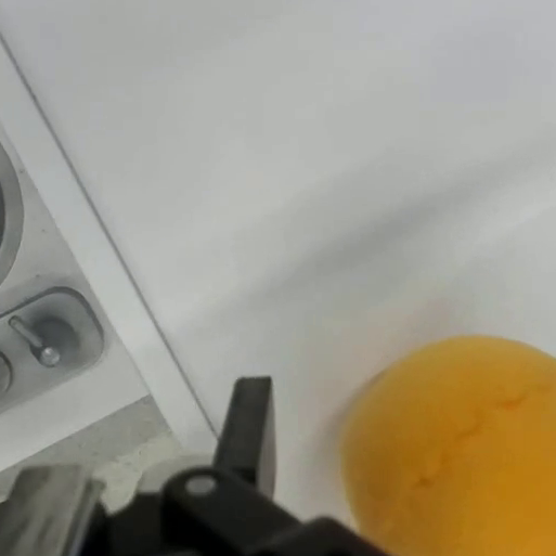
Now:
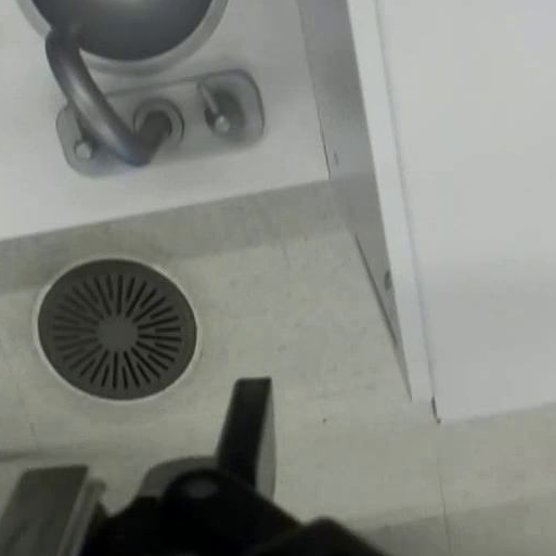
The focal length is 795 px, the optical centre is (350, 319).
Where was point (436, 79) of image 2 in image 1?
[223, 308]
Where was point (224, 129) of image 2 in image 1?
[55, 360]
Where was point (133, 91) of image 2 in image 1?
out of view
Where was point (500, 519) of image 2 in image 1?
out of view
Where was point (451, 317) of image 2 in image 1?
out of view
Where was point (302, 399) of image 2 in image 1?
out of view
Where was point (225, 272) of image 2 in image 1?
[128, 478]
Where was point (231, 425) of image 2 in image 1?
on the gripper
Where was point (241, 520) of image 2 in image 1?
on the gripper
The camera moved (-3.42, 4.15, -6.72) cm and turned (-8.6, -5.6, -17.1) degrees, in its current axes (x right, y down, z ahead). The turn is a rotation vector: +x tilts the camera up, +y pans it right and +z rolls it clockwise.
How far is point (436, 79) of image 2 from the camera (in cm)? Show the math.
Same point in image 1: (223, 308)
Lens distortion: small
Without the rotation = (223, 308) rotated by (8.6, 5.6, 17.1) degrees = (326, 164)
Parallax in x = 326 - 436 = -110 px
Pixels from centre = 326 - 350 = -24 px
Depth = (focal length * move right - pixels from centre * move ahead) / parallax = (795 * (-3.42) - (-24) * (-6.72)) / (-110) = (-2718.9 - 161.28) / (-110) = -2880.18 / (-110) = 26.2 cm
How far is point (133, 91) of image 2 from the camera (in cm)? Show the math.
Same point in image 1: out of view, so can't triangulate
Depth by eye: about 61.4 cm
